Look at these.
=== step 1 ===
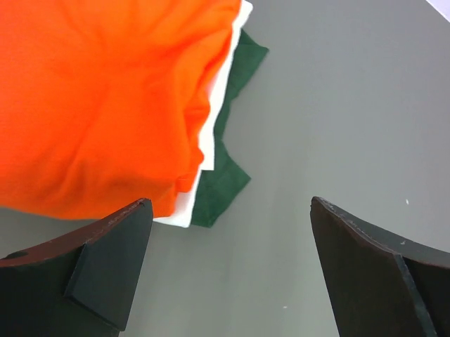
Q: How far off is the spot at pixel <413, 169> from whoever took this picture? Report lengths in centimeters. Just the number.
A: 39.3
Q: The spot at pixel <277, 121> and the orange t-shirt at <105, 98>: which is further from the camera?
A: spot at pixel <277, 121>
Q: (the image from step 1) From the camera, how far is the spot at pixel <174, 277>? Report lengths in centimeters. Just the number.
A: 21.9
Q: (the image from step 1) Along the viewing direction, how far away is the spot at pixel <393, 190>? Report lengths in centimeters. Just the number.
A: 36.4
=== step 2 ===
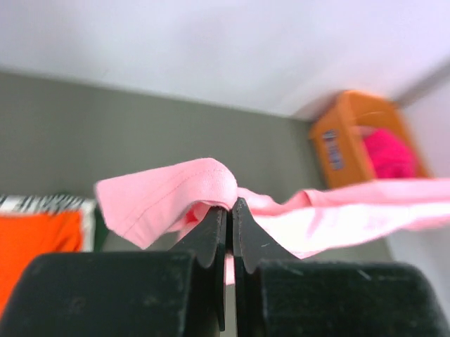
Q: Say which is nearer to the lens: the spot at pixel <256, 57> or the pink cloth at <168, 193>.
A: pink cloth at <168, 193>
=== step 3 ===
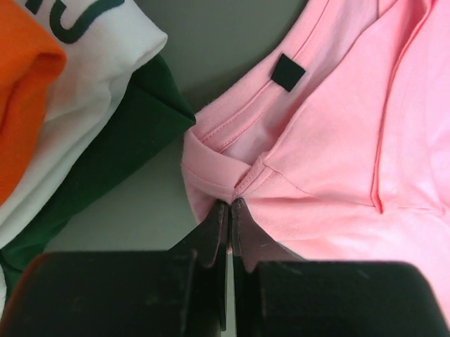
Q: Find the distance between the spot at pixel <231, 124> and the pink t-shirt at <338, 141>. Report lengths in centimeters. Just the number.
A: 7.5
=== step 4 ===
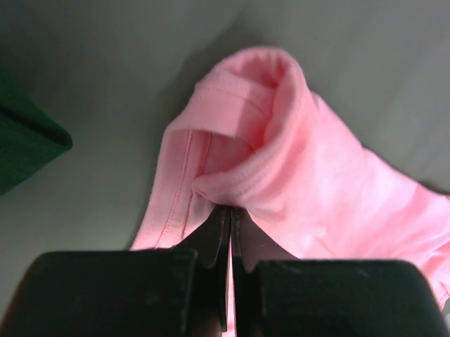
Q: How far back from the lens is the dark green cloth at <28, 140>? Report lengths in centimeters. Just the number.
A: 7.8
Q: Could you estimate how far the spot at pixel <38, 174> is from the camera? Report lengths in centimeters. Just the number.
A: 10.3
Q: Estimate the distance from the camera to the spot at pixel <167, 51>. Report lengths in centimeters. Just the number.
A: 9.7
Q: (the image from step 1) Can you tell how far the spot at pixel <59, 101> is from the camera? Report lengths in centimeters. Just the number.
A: 16.6
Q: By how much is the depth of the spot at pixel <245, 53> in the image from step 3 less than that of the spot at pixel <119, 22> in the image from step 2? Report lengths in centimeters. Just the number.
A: 35.7
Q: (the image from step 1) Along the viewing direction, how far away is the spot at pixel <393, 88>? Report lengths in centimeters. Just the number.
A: 40.4
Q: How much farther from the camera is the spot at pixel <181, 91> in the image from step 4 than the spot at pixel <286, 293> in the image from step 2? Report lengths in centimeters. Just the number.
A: 7.6
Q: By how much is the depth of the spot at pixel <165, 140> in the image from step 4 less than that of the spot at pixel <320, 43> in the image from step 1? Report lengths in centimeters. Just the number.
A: 23.5
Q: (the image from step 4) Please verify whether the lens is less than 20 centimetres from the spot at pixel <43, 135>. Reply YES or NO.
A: YES
